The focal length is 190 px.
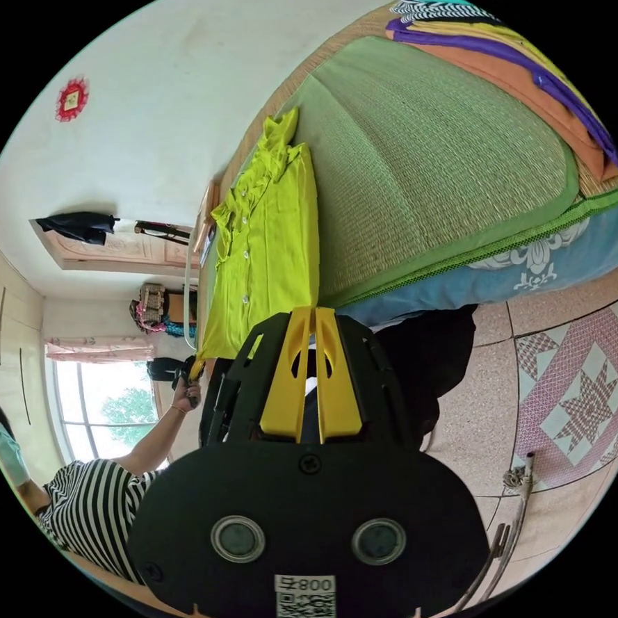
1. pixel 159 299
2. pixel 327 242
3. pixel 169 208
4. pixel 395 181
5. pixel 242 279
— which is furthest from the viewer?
pixel 159 299

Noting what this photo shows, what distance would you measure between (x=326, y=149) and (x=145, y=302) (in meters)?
3.61

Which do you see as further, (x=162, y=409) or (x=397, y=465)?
(x=162, y=409)

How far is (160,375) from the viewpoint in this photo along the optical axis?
3.27 metres

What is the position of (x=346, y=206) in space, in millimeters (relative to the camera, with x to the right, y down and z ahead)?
(70, -190, 332)

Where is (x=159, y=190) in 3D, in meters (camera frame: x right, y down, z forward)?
(-1.288, -1.046, 1.209)

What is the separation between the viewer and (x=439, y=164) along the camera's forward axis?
19.3 cm

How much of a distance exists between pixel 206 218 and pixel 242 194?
2.038 ft

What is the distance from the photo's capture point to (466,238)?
0.574ft

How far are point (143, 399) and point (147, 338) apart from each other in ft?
4.57

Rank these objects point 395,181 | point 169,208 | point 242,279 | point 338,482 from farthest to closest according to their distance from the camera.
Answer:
point 169,208
point 242,279
point 395,181
point 338,482

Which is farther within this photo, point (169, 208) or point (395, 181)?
point (169, 208)

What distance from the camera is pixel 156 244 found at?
204.6 centimetres

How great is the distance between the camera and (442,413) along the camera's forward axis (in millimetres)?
758

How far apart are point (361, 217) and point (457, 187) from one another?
162 mm

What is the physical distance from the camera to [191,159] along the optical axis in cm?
105.4

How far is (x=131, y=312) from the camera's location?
9.129 feet

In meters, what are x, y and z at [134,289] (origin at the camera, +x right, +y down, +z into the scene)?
(-3.306, -0.403, 2.807)

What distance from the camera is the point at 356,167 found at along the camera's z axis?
314 millimetres

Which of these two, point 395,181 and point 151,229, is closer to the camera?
point 395,181

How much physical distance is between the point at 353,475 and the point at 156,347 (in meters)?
4.66

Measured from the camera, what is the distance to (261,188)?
2.100 ft

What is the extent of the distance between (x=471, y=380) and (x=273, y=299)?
92.1 centimetres
